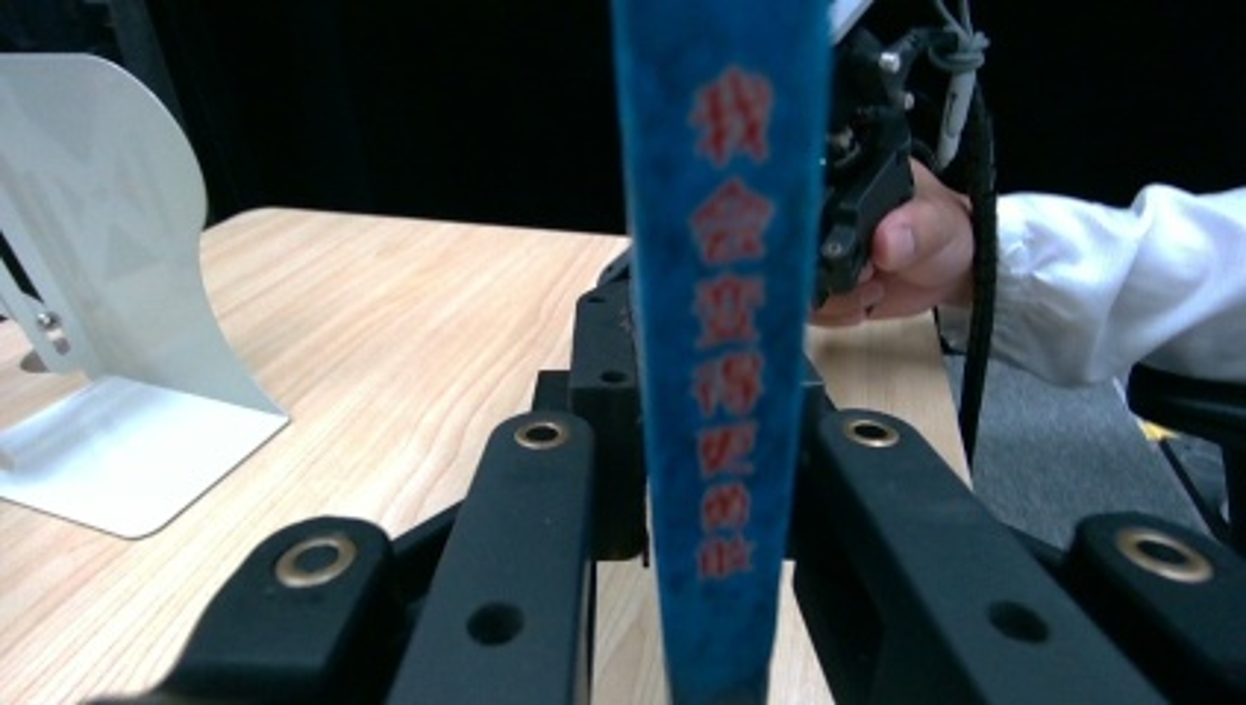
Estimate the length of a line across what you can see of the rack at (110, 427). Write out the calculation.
True size: about 18.4 cm
Edges: (143, 86), (143, 536)
Apparent size = 536 - 86 = 450 px
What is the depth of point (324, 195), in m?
1.26
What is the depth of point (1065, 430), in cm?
129.4
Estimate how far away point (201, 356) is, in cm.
32.6
